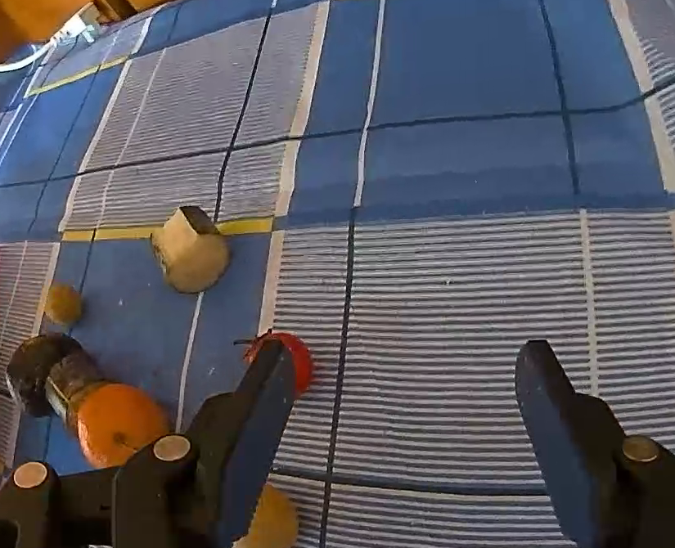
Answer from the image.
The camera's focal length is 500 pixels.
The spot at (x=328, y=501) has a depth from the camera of 0.178 m.
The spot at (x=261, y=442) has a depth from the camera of 0.094 m.
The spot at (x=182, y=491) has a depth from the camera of 0.075 m.
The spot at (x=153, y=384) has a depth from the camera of 0.229 m.
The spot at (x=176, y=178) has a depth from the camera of 0.274 m.
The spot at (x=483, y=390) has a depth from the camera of 0.173 m.
